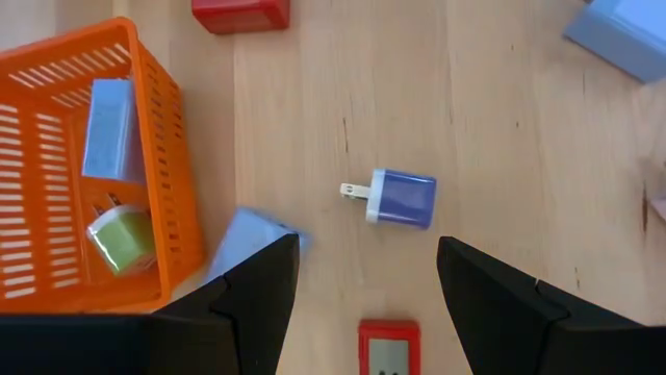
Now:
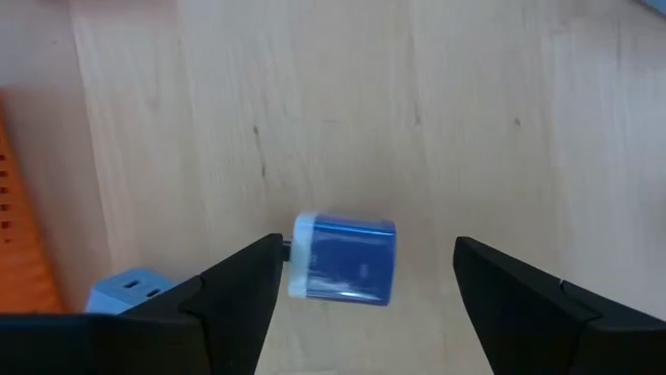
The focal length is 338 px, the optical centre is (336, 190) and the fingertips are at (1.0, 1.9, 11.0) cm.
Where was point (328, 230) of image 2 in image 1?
[394, 177]
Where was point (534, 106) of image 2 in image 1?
[528, 115]
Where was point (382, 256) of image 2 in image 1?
[427, 194]
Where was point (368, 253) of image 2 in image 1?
[418, 192]
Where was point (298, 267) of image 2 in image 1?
[373, 198]
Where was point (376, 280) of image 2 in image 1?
[422, 209]
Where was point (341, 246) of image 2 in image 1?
[402, 187]
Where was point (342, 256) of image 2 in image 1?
[402, 193]
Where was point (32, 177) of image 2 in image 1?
[191, 144]
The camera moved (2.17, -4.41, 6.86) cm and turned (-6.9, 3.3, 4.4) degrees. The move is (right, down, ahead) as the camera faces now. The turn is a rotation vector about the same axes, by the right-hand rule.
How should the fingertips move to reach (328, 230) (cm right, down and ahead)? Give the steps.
In image 1: (394, 177)
Lens distortion: small
With the camera's turn undone = (394, 177) rotated by (6.9, -3.3, -4.4) degrees = (372, 132)
Disparity in y = 132 - 230 = -98 px
Pixels from centre = 132 - 190 = -58 px
Depth = (focal length * move down - pixels from centre * move ahead) / disparity = (338 * (-4.41) - (-58) * 6.86) / (-98) = (-1490.58 - (-397.88)) / (-98) = -1092.7 / (-98) = 11.2 cm
Right of the camera = (x - centre x) * depth / focal length = (328 - 336) * 11.2 / 338 = -0.3 cm
Down from the camera = (y - centre y) * depth / focal length = (230 - 190) * 11.2 / 338 = 1.3 cm
Offset = (right, down, depth) - fingertips = (-0.3, 1.3, 11.2) - (1.0, 1.9, 11.0) = (-1.3, -0.6, 0.2) cm
Would closing now pinch that exact spot? yes
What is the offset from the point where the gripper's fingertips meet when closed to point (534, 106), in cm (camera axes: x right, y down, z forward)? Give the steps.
In image 1: (528, 115)
Lens distortion: small
With the camera's turn undone = (528, 115) rotated by (6.9, -3.3, -4.4) degrees = (502, 60)
Disparity in y = 60 - 106 = -46 px
Pixels from centre = 60 - 190 = -130 px
Depth = (focal length * move down - pixels from centre * move ahead) / disparity = (338 * (-4.41) - (-130) * 6.86) / (-46) = (-1490.58 - (-891.8)) / (-46) = -598.78 / (-46) = 13.0 cm
Right of the camera = (x - centre x) * depth / focal length = (534 - 336) * 13.0 / 338 = 7.6 cm
Down from the camera = (y - centre y) * depth / focal length = (106 - 190) * 13.0 / 338 = -3.2 cm
Offset = (right, down, depth) - fingertips = (7.6, -3.2, 13.0) - (1.0, 1.9, 11.0) = (6.6, -5.1, 2.0) cm
Would closing now pinch that exact spot? no
